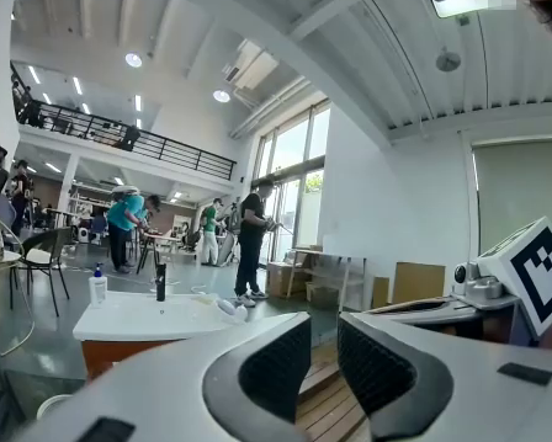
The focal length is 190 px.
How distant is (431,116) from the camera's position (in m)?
1.683

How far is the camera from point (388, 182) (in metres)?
2.241

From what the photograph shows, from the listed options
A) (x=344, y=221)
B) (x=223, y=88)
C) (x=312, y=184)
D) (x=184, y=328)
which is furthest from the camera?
(x=223, y=88)

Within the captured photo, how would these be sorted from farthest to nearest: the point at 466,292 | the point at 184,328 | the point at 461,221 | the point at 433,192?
the point at 433,192 > the point at 461,221 > the point at 184,328 > the point at 466,292

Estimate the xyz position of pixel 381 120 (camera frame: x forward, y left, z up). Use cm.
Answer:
(204.6, -134.3, 138.6)

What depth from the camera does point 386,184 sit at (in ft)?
7.436

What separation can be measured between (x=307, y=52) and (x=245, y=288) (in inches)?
105.46

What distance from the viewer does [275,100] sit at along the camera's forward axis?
15.354 ft

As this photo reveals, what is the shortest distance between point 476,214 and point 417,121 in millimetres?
1491

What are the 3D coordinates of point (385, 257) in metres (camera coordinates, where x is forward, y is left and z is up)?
(2.153, -1.418, -0.501)

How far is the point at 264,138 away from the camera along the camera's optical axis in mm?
6130

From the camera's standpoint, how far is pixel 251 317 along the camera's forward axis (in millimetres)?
1931

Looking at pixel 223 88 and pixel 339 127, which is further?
pixel 223 88

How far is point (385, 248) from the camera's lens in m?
2.170

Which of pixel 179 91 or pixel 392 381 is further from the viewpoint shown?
pixel 179 91

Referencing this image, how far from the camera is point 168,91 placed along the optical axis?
504.0 centimetres

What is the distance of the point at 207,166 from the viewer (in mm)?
6301

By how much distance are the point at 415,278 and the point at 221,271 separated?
3623 mm

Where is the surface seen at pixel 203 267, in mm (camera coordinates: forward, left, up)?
(4168, 1634, -1030)

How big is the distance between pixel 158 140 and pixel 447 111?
23.076 feet

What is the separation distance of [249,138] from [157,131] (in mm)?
2977

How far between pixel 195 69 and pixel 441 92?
19.884 ft

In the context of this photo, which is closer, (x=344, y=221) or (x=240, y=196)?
(x=344, y=221)
